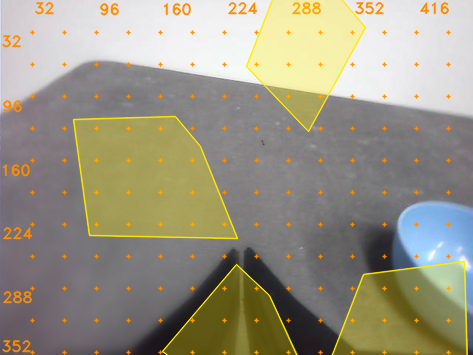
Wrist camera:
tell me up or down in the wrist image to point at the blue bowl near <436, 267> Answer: down
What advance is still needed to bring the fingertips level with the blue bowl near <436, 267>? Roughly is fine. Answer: approximately 15 cm
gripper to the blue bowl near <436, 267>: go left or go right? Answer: right
